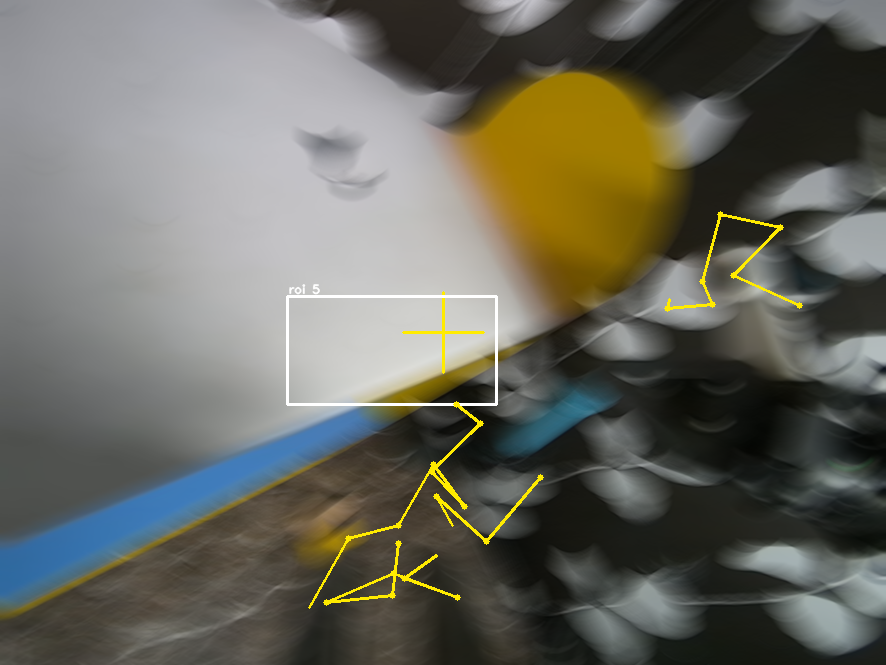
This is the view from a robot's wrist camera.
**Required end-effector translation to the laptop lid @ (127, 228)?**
71 mm left; 60 mm up; 50 mm forward

